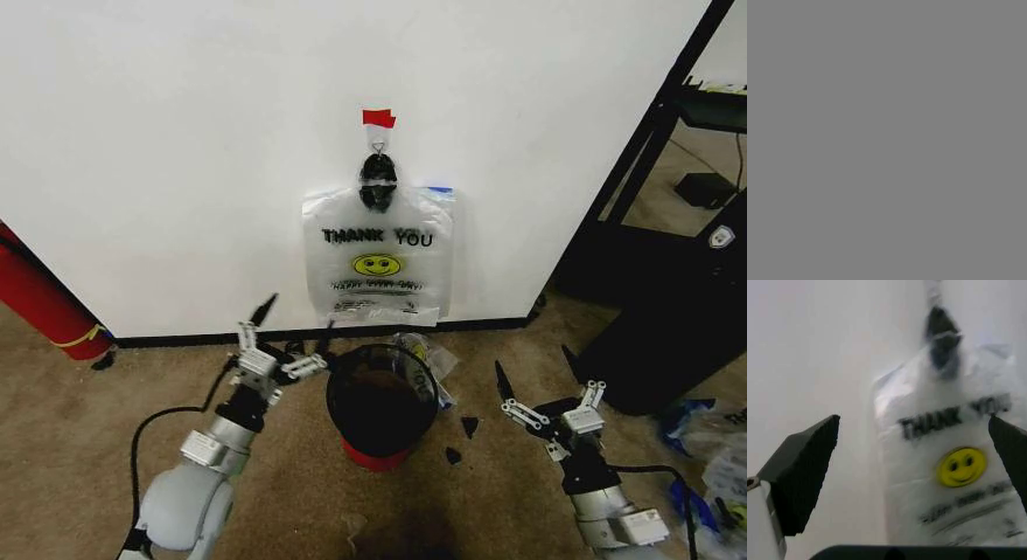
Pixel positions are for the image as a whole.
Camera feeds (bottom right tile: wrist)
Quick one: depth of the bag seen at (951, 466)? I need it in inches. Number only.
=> 15.3
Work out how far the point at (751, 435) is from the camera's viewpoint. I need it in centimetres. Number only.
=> 33.8
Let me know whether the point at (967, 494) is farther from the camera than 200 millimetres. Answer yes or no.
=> Yes.
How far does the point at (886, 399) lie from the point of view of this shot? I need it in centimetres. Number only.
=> 36.5
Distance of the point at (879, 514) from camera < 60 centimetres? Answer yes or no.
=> Yes.
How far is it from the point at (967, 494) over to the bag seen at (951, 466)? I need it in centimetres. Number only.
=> 5.7
